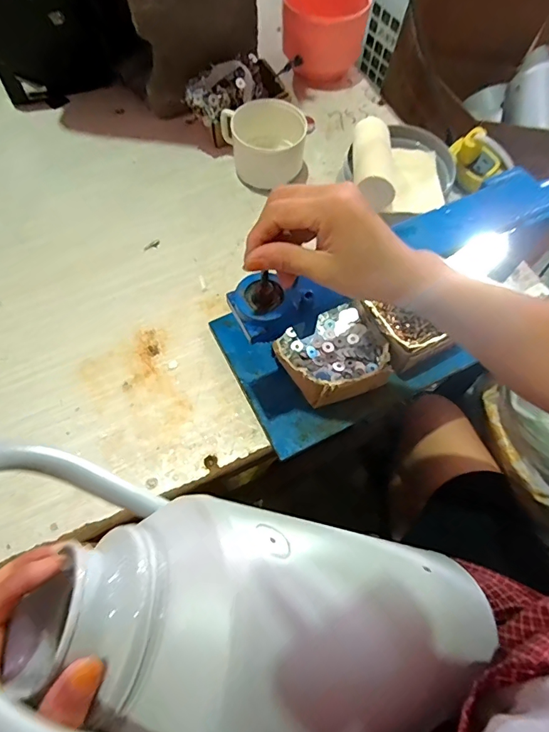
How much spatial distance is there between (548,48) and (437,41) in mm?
306

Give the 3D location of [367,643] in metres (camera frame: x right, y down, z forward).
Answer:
(0.060, 0.179, 0.281)

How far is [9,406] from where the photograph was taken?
1.696 ft

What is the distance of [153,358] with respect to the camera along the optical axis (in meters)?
0.559

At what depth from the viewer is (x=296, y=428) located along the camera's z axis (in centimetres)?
51.0

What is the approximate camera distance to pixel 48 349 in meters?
0.563

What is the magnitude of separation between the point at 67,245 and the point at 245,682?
610 millimetres

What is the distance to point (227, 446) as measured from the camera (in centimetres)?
51.1

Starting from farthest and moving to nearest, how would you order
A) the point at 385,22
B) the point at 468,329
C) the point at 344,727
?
the point at 385,22
the point at 468,329
the point at 344,727

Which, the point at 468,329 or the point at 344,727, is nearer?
the point at 344,727

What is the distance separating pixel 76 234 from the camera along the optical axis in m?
0.649

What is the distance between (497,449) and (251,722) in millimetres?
642

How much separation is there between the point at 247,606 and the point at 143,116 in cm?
78.6

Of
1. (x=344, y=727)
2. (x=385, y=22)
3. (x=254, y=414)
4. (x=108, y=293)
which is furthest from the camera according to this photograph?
(x=385, y=22)

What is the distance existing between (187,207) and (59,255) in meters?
0.198

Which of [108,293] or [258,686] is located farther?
[108,293]

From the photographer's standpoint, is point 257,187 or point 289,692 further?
point 257,187

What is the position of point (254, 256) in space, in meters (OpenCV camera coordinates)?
(-0.014, -0.079, 0.316)

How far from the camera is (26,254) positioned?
0.633m

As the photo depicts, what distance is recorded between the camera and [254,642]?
0.230 m

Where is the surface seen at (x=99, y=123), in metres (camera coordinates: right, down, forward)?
(-0.293, -0.407, 0.738)

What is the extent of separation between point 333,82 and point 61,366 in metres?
0.677

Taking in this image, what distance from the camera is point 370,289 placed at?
32.0 centimetres
